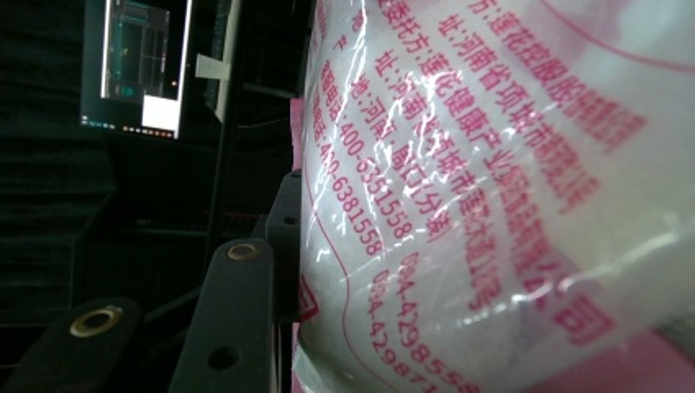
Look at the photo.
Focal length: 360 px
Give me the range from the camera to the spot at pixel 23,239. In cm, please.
~190 centimetres
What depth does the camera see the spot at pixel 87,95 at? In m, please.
~1.55 metres
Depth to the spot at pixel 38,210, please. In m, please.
~1.89 metres
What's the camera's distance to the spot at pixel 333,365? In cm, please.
~8 centimetres
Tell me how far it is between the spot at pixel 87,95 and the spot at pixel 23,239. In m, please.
~0.97 metres
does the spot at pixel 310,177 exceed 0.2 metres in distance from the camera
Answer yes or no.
no
